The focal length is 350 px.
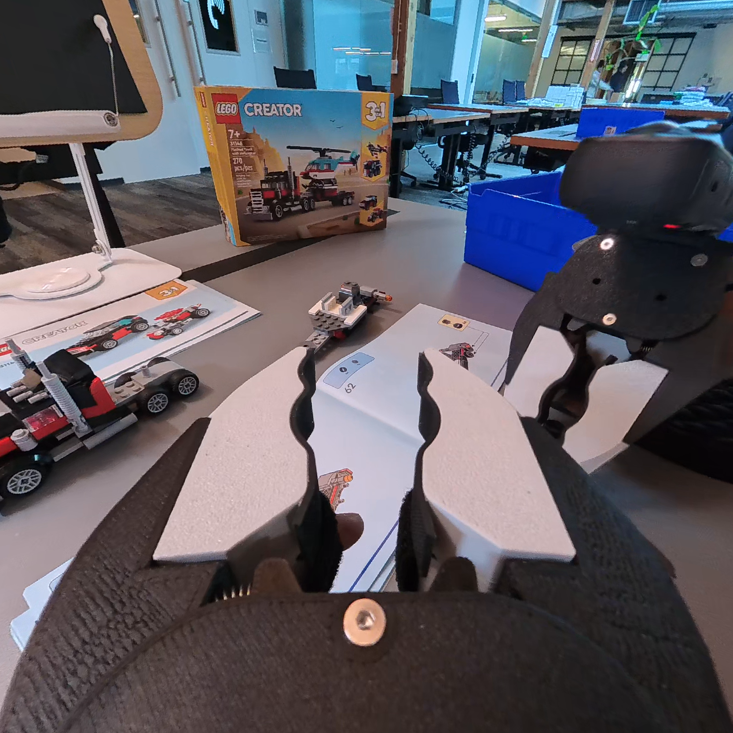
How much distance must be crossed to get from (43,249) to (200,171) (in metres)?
2.756

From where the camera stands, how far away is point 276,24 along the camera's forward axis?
15.273ft

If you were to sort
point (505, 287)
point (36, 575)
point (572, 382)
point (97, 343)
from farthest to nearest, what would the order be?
1. point (505, 287)
2. point (97, 343)
3. point (572, 382)
4. point (36, 575)

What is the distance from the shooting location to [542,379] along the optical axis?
0.672 feet

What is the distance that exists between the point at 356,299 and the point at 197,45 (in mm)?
5347

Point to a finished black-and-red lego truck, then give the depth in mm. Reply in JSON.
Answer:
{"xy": [51, 417], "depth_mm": 206}

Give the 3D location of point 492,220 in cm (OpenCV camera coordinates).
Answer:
(15.9, -18.5, 45.5)

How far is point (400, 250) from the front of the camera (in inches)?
22.19

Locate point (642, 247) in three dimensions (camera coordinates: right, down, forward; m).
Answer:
(0.139, -0.060, 0.180)

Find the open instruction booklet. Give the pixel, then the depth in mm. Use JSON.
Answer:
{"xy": [375, 417], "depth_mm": 261}

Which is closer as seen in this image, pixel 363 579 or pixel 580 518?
pixel 580 518

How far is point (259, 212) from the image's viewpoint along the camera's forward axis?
0.537 m

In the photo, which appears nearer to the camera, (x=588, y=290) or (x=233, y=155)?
(x=588, y=290)

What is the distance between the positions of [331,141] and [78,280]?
37.9 centimetres

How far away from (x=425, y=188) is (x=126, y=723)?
4.770 meters

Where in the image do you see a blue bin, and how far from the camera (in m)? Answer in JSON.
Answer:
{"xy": [517, 235], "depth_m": 0.434}

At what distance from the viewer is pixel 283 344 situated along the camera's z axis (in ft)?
1.117

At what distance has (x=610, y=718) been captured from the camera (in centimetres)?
3.9

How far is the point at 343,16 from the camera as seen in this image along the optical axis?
4.741 metres

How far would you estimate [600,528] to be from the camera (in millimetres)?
64
